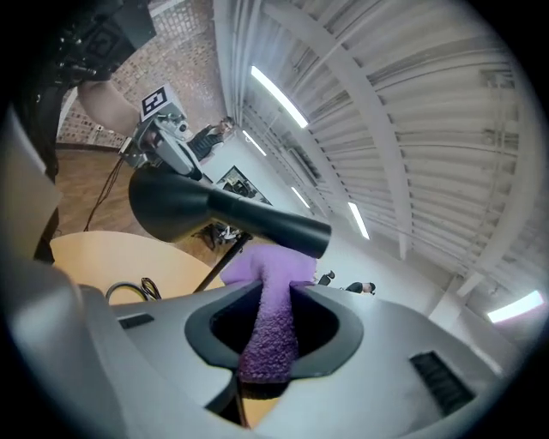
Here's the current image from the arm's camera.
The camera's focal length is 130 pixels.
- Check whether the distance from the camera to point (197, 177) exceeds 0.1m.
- Yep
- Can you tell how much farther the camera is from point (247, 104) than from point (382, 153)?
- Roughly 1.93m
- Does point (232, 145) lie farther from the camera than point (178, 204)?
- Yep
